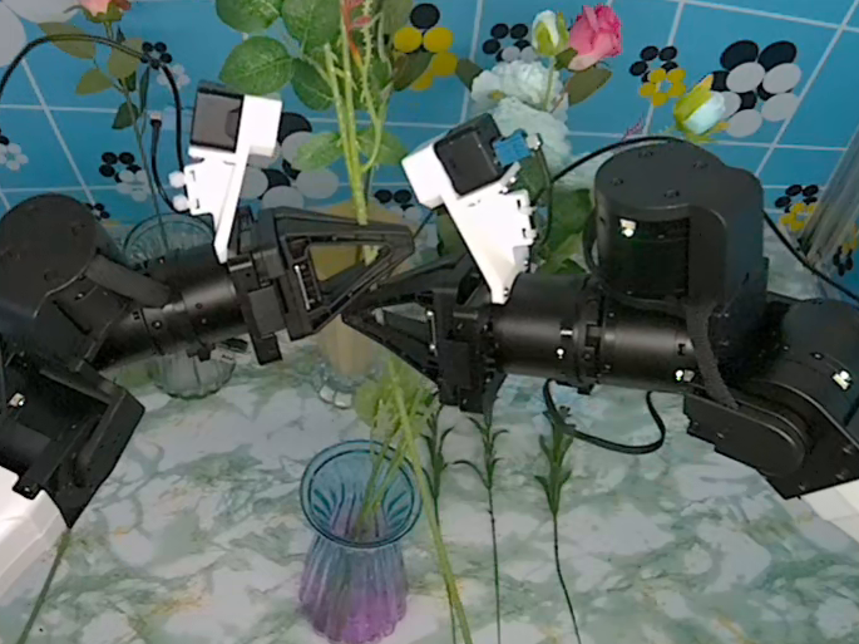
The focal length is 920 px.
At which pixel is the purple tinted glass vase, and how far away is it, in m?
(355, 589), 0.910 m
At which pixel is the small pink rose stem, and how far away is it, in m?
(596, 33), 0.788 m
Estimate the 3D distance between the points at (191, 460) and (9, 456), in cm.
54.6
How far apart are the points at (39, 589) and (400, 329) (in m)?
0.561
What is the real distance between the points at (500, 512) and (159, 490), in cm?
36.6
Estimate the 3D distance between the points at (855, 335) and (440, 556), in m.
0.596
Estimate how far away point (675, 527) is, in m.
0.970
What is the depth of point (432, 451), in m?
1.012
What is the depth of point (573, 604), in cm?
91.5
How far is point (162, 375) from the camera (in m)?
1.053
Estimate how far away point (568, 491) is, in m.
1.000
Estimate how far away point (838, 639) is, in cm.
88.9
